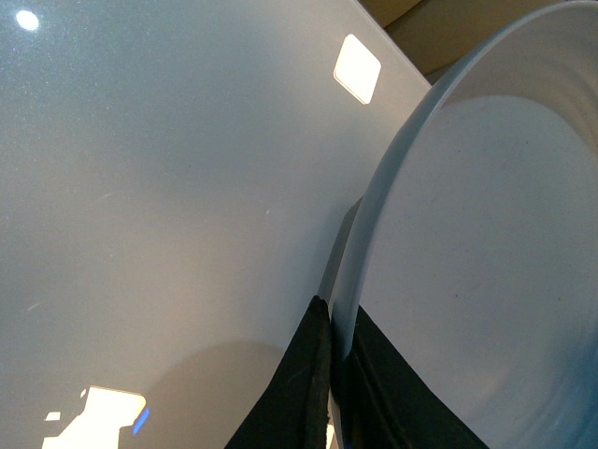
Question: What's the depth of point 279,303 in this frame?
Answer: 40.1 cm.

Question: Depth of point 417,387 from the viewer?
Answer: 6.9 cm.

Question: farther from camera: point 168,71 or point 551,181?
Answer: Point 168,71.

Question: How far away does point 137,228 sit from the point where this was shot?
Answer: 32.2 cm.

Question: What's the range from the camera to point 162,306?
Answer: 32.9 cm.

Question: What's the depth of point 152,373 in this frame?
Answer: 32.0 cm.

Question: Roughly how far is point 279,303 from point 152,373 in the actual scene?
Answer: 14.1 cm.

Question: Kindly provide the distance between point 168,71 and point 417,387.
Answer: 35.8 cm.

